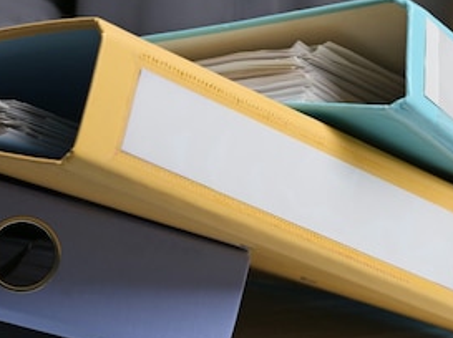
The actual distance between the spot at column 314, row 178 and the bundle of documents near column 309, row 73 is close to 2.7 inches.
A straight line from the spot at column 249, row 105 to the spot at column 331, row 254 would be 4.1 inches long.
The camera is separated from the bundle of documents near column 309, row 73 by 41.7 inches.
